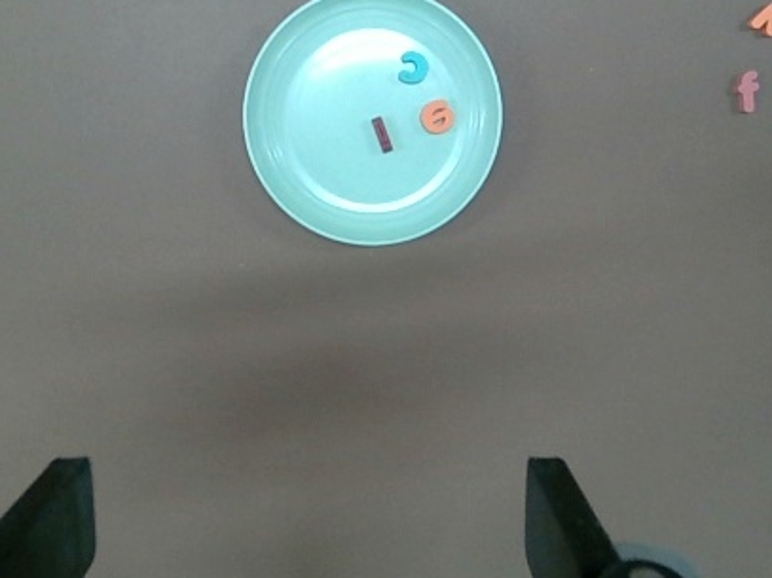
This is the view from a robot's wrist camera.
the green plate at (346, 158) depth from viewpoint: 584 millimetres
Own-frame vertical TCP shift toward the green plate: up
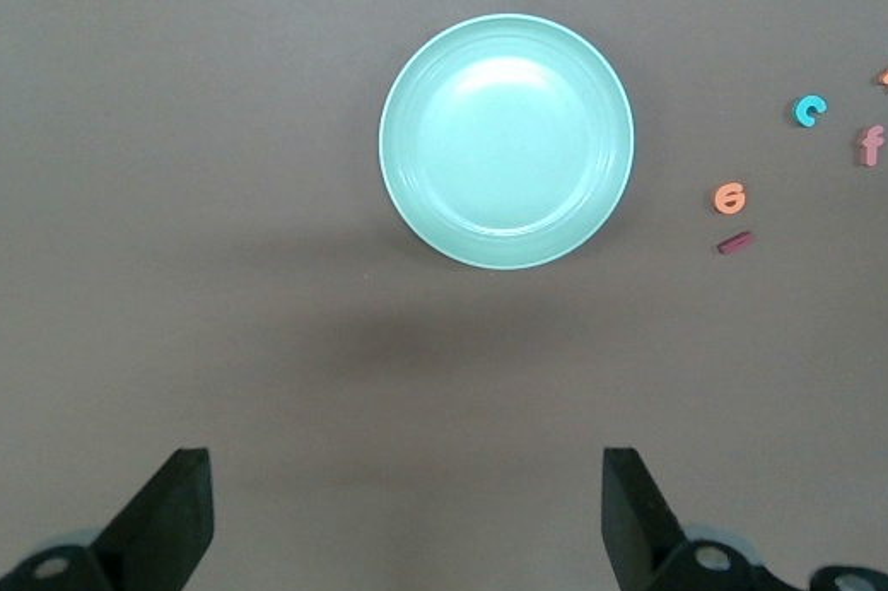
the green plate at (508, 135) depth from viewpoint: 532 millimetres
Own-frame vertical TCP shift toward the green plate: up
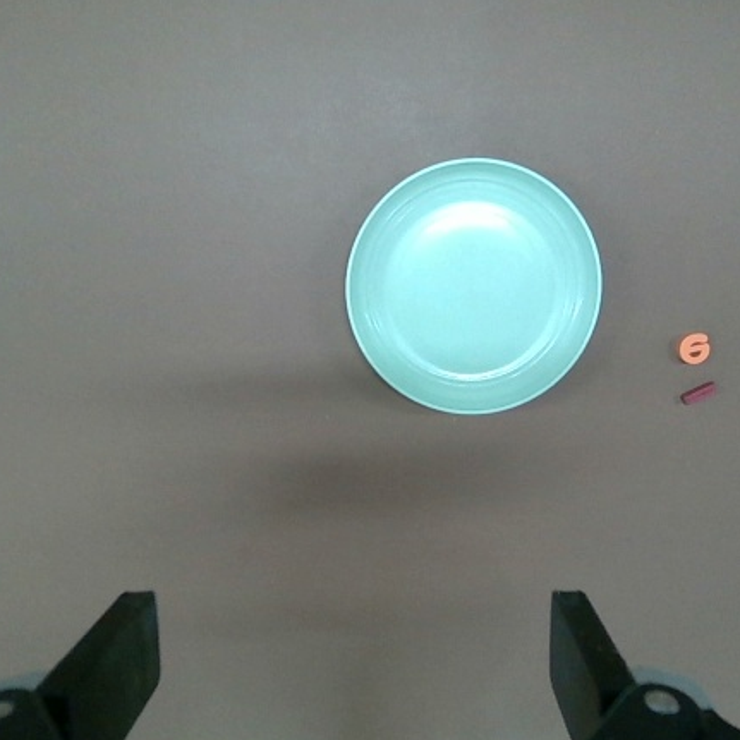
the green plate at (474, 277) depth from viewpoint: 532 millimetres
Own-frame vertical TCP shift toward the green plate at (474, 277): up
